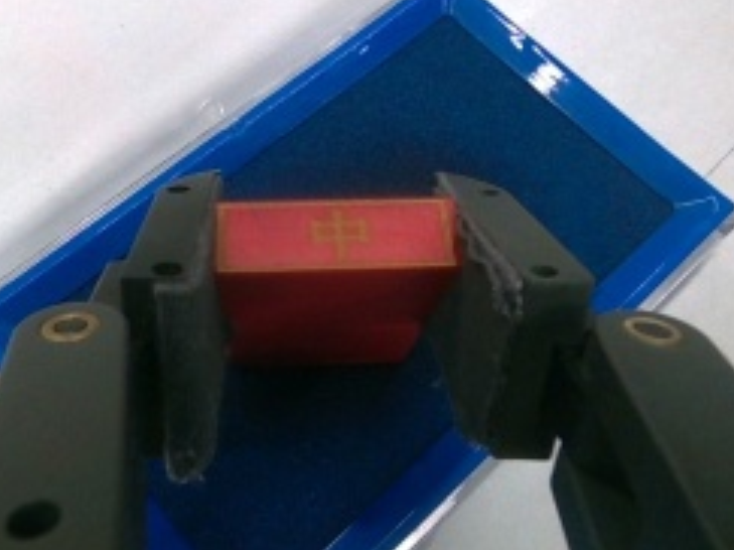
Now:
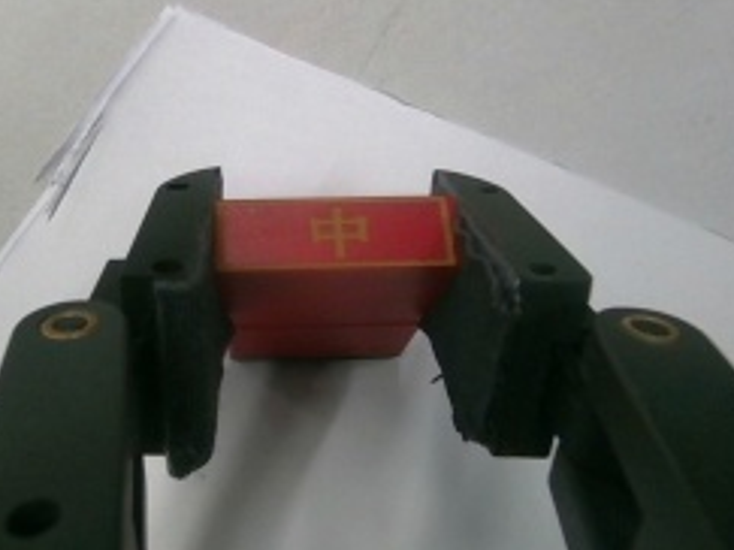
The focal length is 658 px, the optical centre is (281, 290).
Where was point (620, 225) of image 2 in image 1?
out of view
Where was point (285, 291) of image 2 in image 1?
on the gripper
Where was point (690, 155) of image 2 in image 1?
out of view
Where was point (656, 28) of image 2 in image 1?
out of view
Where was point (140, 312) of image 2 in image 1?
on the gripper
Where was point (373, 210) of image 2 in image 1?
moved
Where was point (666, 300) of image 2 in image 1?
out of view
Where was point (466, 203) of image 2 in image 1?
on the gripper
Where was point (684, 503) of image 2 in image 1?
on the gripper
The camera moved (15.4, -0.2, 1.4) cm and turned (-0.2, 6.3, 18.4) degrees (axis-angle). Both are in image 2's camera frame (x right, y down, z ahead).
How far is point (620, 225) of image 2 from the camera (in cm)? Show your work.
Same point in image 1: out of view, so can't triangulate
Depth ≈ 13.5 cm
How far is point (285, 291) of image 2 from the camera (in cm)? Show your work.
Same point in image 1: it moves with the camera, so can't triangulate
Depth ≈ 9.7 cm
